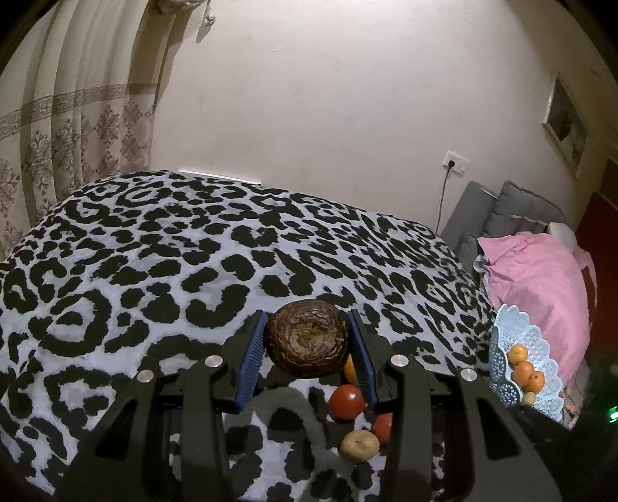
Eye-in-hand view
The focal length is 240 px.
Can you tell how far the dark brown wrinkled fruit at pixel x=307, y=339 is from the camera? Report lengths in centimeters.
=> approximately 10.4 cm
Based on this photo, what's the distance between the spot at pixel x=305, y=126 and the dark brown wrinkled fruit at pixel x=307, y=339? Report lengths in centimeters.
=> approximately 102.3 cm
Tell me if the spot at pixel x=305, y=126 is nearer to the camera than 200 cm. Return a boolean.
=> true
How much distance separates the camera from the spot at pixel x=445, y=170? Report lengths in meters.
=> approximately 1.089 m
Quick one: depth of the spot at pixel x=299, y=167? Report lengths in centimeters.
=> approximately 104.5 cm
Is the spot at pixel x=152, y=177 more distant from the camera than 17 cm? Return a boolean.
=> true
